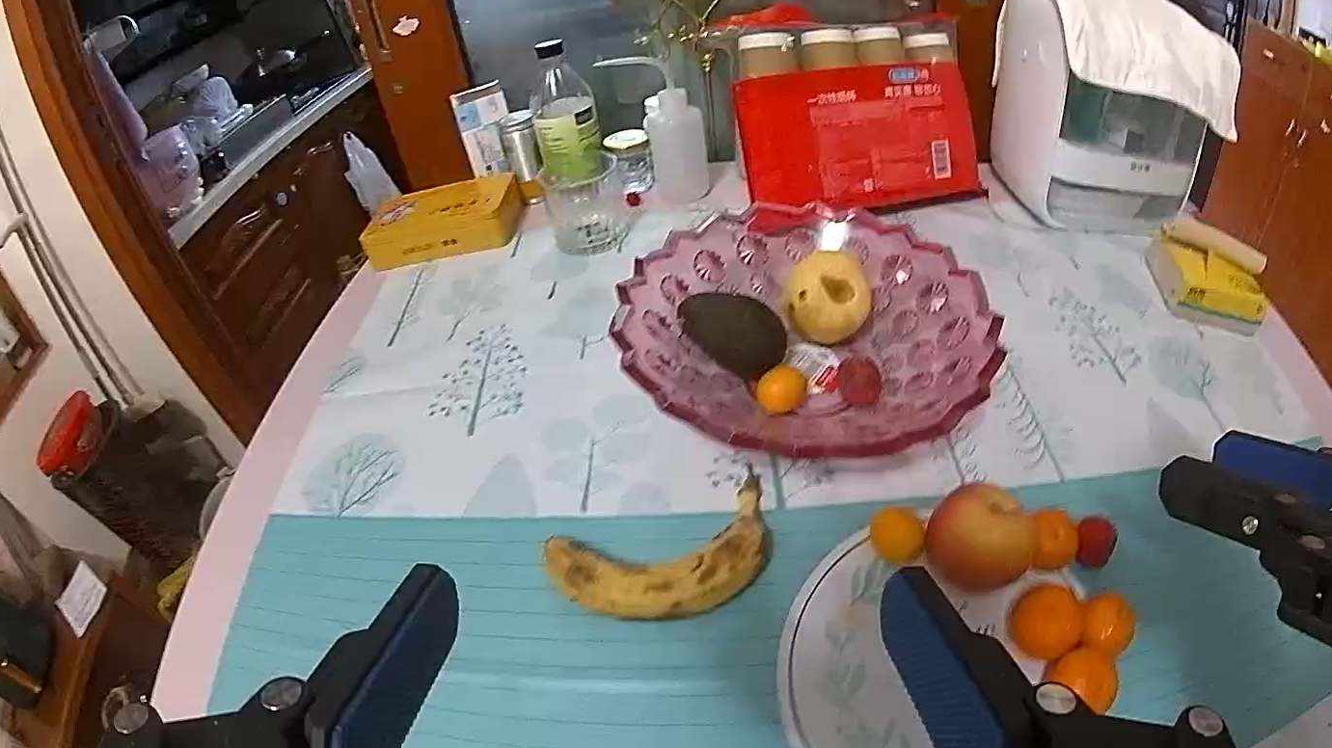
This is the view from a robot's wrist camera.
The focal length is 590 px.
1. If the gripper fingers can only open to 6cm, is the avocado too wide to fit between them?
yes
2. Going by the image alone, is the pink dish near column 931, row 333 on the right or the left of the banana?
right
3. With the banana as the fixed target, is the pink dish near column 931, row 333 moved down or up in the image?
down
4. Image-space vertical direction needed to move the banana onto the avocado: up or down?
up
